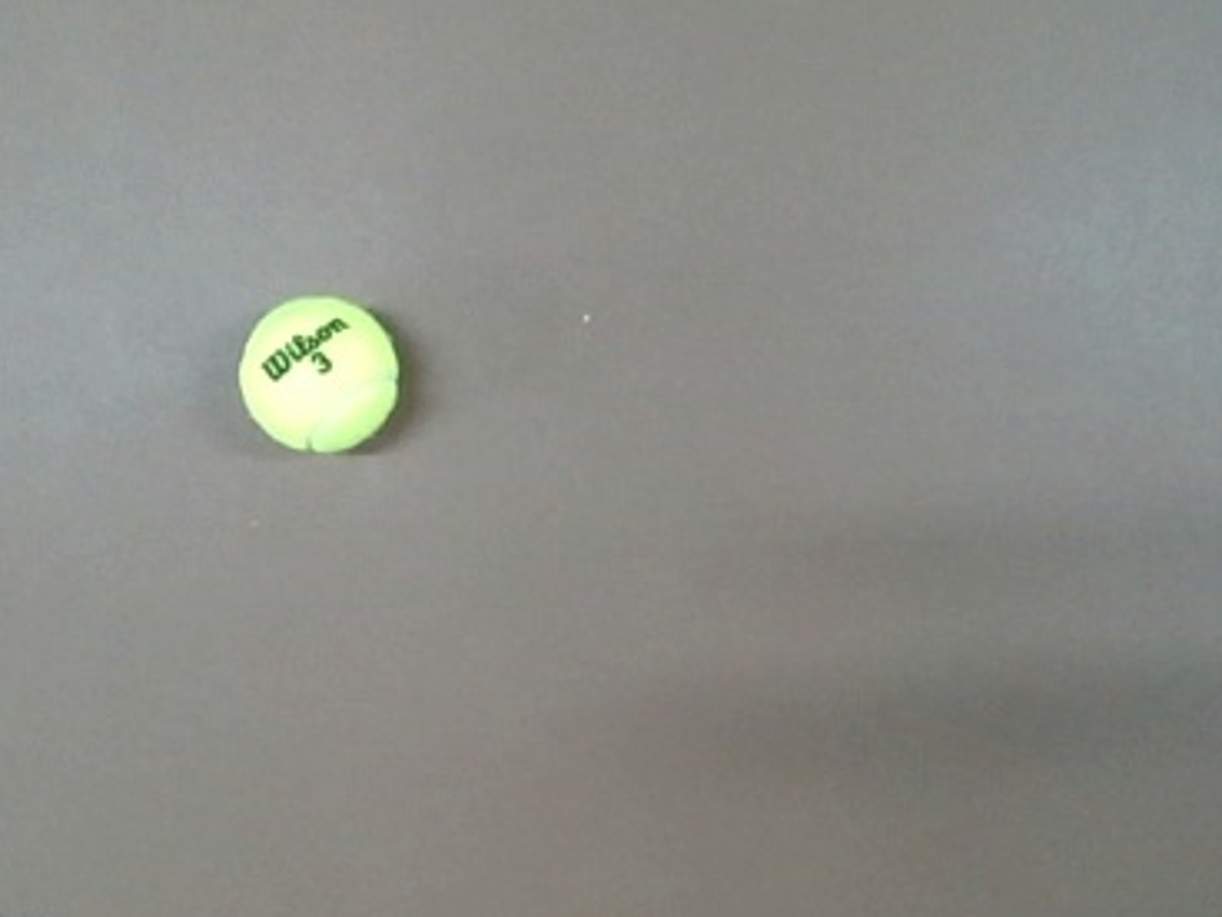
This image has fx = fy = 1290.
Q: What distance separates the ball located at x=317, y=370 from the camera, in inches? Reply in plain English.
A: The distance between the lens and the ball located at x=317, y=370 is 21.4in.
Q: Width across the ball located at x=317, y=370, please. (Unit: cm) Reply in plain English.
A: In reality, the ball located at x=317, y=370 is 6.7cm wide.
